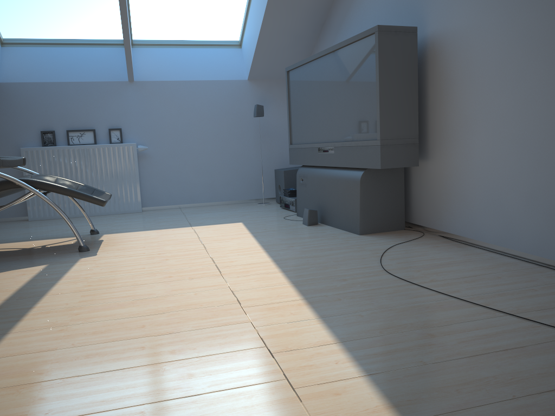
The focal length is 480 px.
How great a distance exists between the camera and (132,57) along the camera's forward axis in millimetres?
5636

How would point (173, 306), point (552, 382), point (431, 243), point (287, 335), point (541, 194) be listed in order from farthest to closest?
point (431, 243)
point (541, 194)
point (173, 306)
point (287, 335)
point (552, 382)

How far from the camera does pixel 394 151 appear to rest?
3.31m

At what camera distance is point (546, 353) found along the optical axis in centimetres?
150

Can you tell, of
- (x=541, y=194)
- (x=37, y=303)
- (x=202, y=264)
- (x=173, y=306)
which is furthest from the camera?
(x=202, y=264)

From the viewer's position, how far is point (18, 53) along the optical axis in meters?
5.34

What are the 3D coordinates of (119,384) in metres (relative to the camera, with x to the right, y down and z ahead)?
(-0.47, 0.53, 1.43)

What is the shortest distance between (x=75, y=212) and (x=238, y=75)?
249 centimetres

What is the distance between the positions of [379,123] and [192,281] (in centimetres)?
166

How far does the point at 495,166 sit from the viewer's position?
279 centimetres

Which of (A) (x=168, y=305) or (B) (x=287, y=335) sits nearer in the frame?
(B) (x=287, y=335)

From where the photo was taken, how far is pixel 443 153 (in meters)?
3.27

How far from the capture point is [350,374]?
1.43 m

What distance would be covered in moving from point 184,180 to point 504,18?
400 cm

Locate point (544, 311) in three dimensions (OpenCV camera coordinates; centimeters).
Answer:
(103, 40, 186)

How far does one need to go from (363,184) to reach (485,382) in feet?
7.48

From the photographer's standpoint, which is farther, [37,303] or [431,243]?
[431,243]

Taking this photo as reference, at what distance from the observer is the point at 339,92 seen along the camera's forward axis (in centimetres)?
377

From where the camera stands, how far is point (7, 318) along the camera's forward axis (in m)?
2.07

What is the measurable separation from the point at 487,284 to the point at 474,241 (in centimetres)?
85

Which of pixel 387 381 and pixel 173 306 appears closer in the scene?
pixel 387 381

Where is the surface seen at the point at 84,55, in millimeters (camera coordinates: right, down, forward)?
(-2215, -1749, 5510)

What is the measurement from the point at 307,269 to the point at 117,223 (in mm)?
2753
